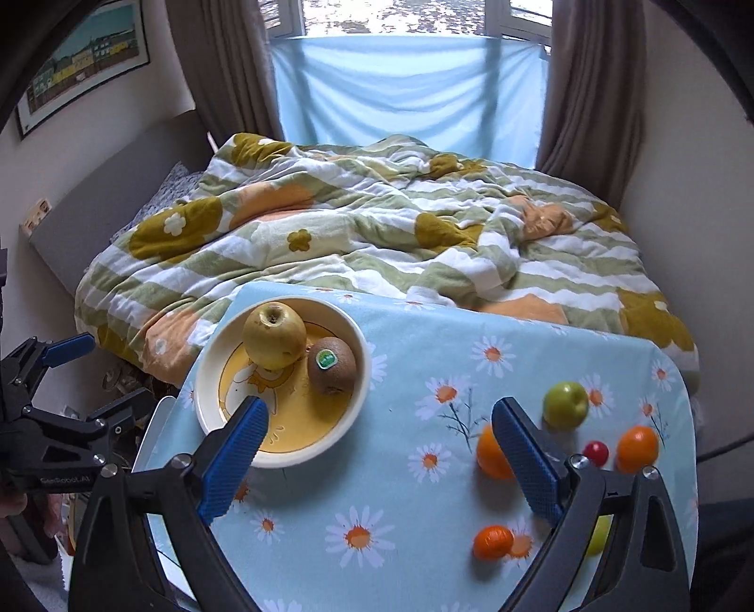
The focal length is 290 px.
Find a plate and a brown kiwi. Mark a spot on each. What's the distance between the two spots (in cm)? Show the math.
Plate: at (307, 422), depth: about 27.4 cm
Brown kiwi: at (331, 362), depth: about 27.2 cm
Difference in the image plane: about 6.7 cm
Depth difference = 27.4 - 27.2 = 0.2 cm
Straight-line distance = sqrt(difference in the image plane^2 + depth difference^2) = sqrt(6.7^2 + 0.2^2) = 6.7 cm
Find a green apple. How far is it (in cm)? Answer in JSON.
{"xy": [566, 402], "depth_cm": 22.5}
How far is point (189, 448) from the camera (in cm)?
25.9
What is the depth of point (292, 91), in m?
1.085
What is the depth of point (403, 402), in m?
0.289
